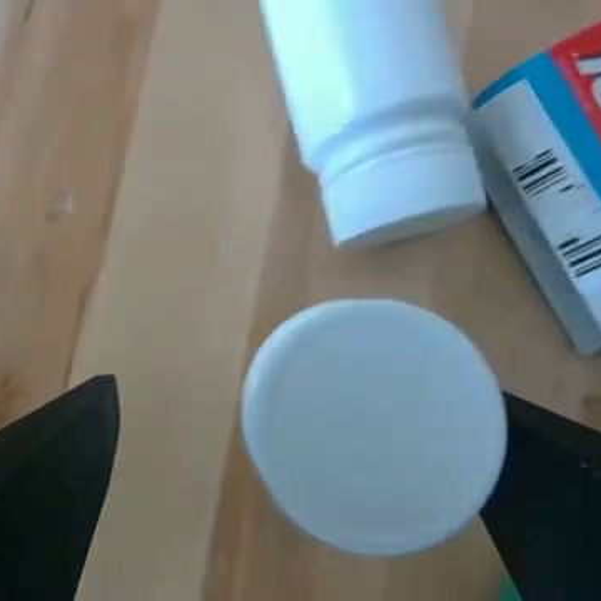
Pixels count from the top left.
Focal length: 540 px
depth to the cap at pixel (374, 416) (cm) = 6.6
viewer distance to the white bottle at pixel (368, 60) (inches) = 4.1
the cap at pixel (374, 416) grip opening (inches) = 1.3
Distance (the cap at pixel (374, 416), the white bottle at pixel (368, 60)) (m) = 0.073
